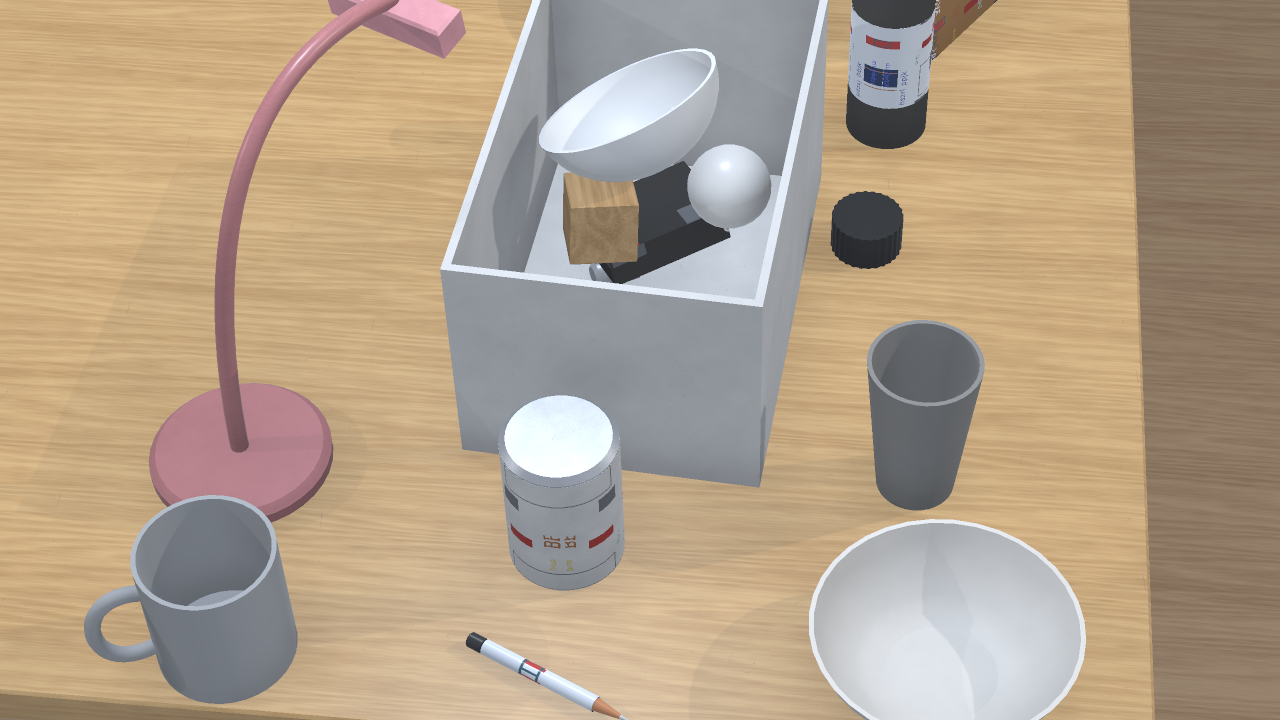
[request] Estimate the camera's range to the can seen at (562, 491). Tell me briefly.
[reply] Maybe 4.7 feet.
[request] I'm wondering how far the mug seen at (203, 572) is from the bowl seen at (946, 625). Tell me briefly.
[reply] It's about 1.5 feet.
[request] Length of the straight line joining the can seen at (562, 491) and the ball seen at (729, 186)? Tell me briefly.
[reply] Straight line: 0.9 feet.
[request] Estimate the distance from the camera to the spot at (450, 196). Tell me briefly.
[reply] Estimated at 5.8 feet.
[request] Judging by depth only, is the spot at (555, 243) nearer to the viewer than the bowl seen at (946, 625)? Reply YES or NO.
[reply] NO
